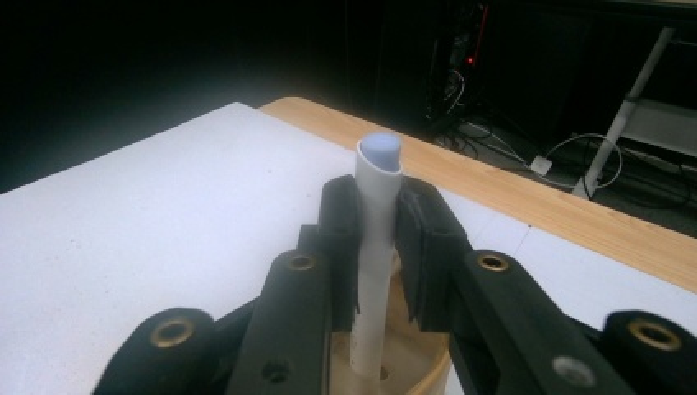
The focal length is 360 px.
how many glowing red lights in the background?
One

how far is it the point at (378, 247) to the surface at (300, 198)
Approx. 22.8 centimeters

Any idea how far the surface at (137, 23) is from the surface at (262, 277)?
Approx. 87.5 centimeters

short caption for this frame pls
Gripper holding a white pen-like object

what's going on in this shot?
A black two-fingered gripper is holding an upright white cylindrical object with a pale blue end over a round tan container, on a white surface with a wood-coloured edge.

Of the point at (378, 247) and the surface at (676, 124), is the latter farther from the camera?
Yep

